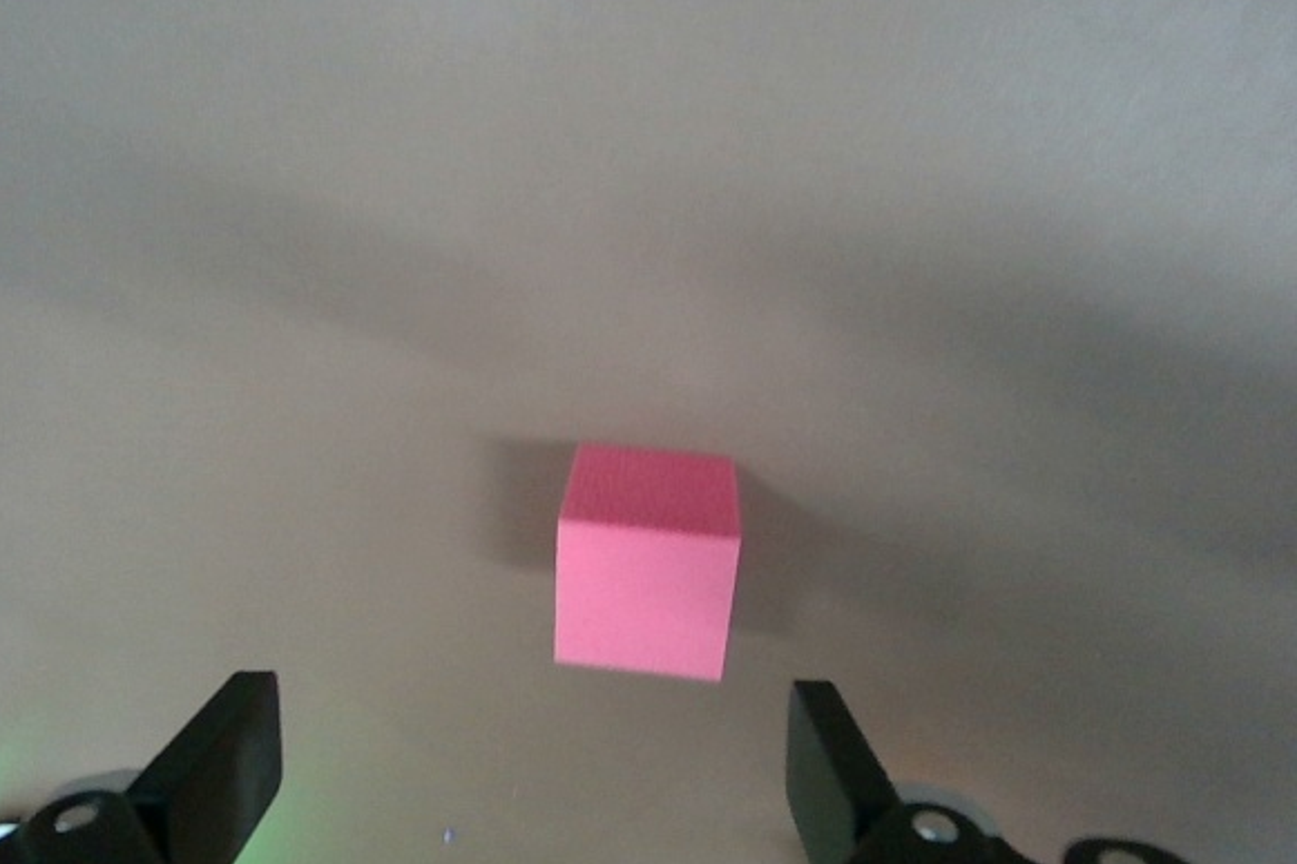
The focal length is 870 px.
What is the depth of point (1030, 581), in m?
0.342
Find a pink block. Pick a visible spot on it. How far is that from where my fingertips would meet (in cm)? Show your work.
Where the fingertips would meet: at (535, 723), depth ~ 16.4 cm
Pink block: at (650, 521), depth ~ 29.1 cm
Forward = object depth - fingertip depth = 29.1 - 16.4 = 12.7 cm
Right of the fingertips ~ 3.1 cm
Down from the fingertips ~ -2.0 cm
Distance = sqrt(forward**2 + right**2 + down**2) = sqrt(12.7**2 + 3.1**2 + (-2.0)**2) = 13.2 cm
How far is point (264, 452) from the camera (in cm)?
35.9
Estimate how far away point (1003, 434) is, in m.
0.318
